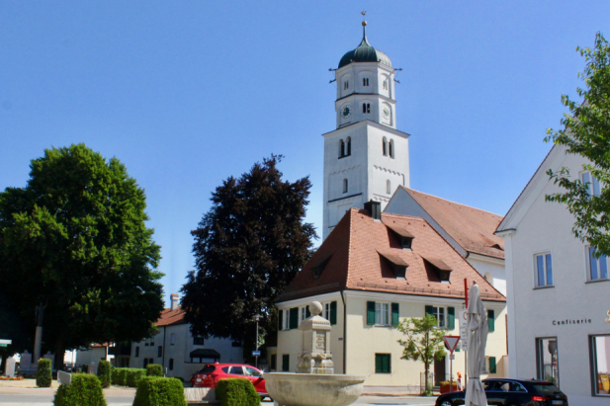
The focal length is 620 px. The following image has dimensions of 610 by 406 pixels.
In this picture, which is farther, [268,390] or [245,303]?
[245,303]

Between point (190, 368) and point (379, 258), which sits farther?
point (190, 368)

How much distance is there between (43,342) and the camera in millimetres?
41164

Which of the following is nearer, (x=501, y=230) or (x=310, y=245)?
(x=501, y=230)

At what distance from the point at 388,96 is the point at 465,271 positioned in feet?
119

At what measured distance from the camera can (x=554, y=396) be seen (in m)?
17.8

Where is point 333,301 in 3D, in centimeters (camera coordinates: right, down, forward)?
(155, 535, 3353)

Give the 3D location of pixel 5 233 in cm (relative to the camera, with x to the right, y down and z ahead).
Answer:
(-1831, 187, 3708)

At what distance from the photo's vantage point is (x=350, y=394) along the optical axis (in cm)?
1426

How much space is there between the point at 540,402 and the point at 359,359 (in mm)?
15697

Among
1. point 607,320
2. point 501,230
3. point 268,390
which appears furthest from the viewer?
point 501,230

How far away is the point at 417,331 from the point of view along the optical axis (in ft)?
101

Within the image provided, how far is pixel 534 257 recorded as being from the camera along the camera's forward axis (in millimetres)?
23406

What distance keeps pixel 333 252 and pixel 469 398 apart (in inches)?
945

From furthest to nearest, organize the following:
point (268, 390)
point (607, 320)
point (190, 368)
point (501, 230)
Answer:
1. point (190, 368)
2. point (501, 230)
3. point (607, 320)
4. point (268, 390)

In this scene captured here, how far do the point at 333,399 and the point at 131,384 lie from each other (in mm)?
23313

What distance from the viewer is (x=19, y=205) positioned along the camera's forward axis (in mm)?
39314

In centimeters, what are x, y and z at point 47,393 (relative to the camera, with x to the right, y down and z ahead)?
(-1154, 857, 2724)

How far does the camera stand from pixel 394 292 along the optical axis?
34.3 m

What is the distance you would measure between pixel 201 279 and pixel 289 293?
5.89 m

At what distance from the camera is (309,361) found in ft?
52.7

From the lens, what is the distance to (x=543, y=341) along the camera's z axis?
22.7 meters

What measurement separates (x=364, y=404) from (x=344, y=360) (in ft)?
26.5
